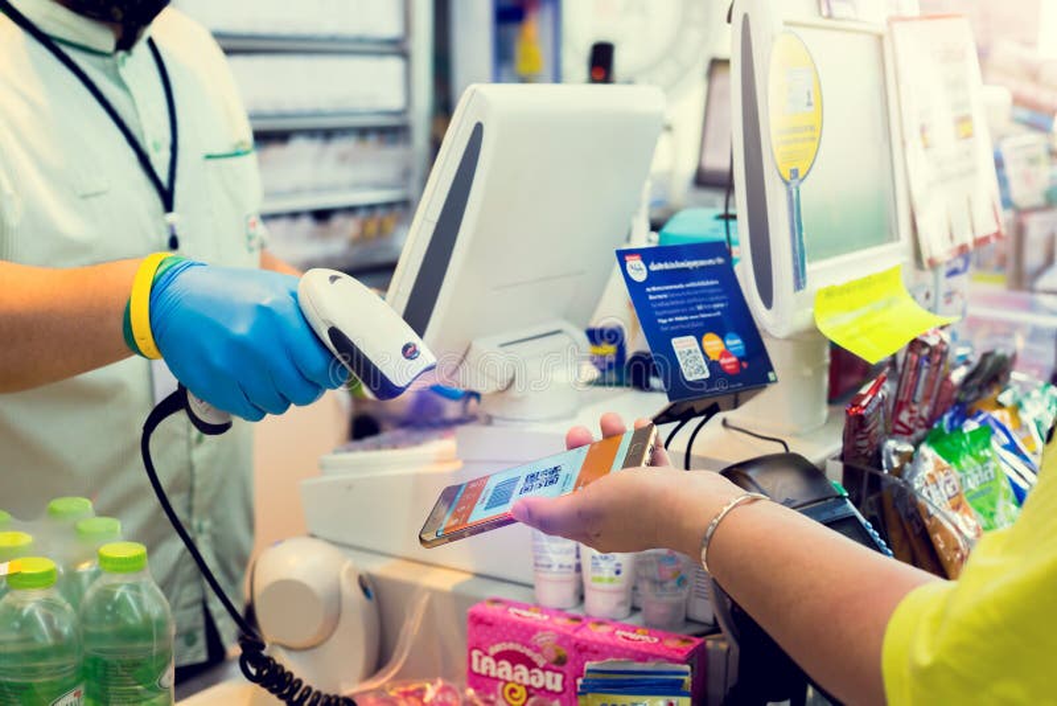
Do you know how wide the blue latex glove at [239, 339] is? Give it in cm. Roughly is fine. Around 10 centimeters across.
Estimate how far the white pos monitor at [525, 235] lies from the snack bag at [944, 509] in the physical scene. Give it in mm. 373 millimeters
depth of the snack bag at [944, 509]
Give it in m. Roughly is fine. Close to 1.26 meters.
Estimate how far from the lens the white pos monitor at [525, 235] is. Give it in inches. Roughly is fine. Maybe 52 inches.
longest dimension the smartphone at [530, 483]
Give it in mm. About 165 millimeters, I think.
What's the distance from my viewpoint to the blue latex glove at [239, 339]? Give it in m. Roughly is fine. It's 1.21 meters away.
